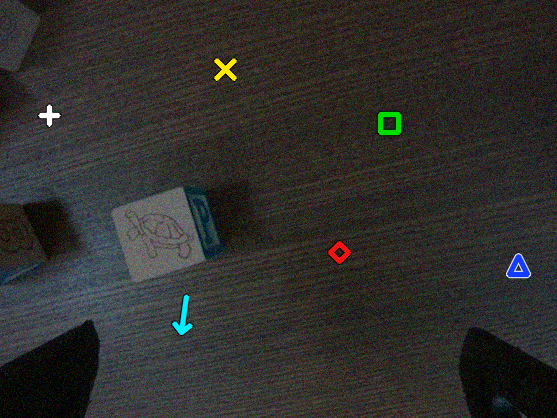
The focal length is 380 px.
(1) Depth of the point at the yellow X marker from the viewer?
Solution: ~17.0 centimetres
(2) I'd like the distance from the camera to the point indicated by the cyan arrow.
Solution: ~17.3 centimetres
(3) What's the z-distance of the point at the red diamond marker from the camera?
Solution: ~16.6 centimetres
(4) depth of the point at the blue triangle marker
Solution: ~15.9 centimetres
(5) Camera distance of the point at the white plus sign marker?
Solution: ~17.9 centimetres
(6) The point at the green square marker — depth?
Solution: ~16.4 centimetres
